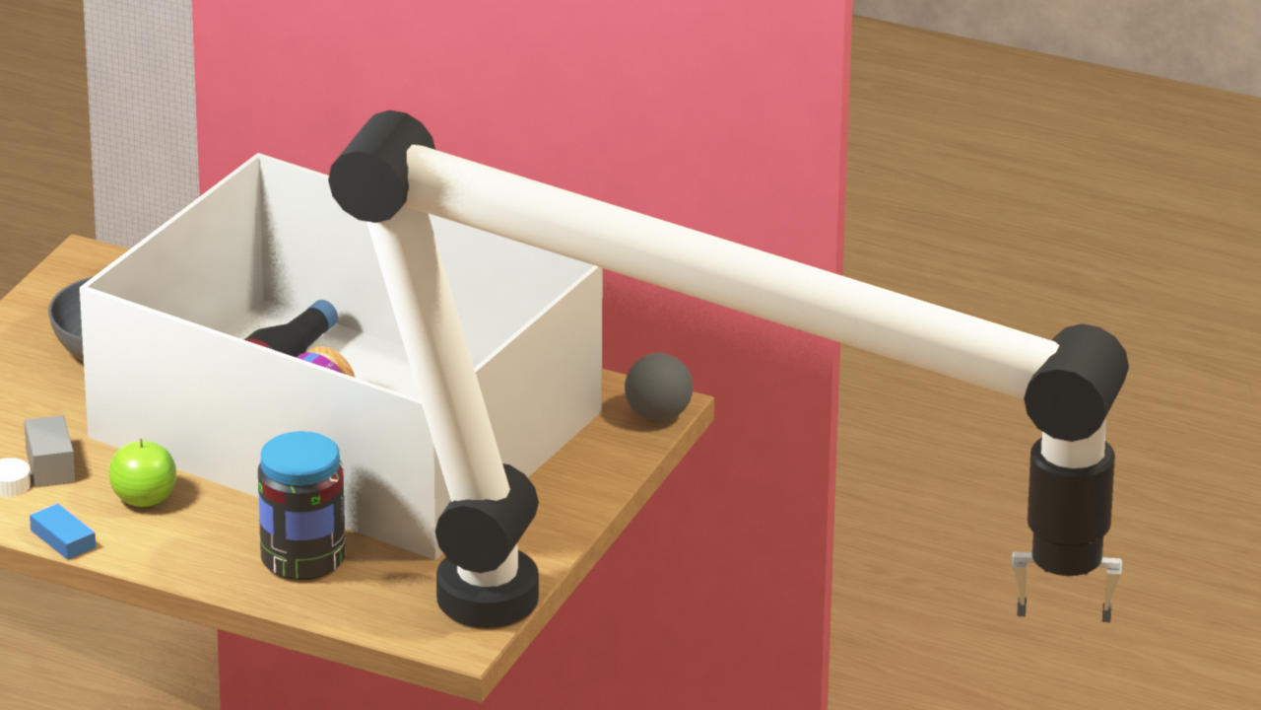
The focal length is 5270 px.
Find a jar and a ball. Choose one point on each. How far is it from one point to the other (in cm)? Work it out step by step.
Jar: at (301, 505), depth ≈ 485.7 cm
Ball: at (658, 387), depth ≈ 510.0 cm
Gap across the image ≈ 34.7 cm
Depth gap = 510.0 − 485.7 = 24.3 cm
Total distance = √(gap across the image² + depth gap²) = √(34.7² + 24.3²) = 42.4 cm
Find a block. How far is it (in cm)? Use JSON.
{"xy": [49, 451], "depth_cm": 502.2}
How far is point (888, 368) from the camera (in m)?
6.742
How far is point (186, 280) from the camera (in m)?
5.180
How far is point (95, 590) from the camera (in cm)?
493.3
